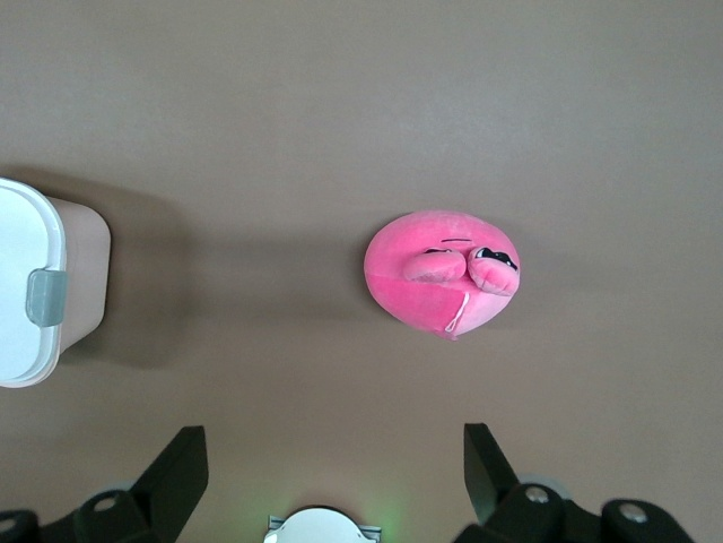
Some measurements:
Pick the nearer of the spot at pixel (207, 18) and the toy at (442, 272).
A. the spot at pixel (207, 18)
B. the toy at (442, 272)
B.
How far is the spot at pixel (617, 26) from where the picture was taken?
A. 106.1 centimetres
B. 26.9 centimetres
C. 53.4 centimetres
C.
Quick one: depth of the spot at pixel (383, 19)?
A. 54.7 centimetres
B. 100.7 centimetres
A.
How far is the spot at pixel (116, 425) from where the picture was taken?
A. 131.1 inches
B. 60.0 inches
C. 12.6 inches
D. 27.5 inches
D.
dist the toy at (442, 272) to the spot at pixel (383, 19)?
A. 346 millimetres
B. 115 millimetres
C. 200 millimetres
A.
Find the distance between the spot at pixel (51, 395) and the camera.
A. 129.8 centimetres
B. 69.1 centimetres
B.
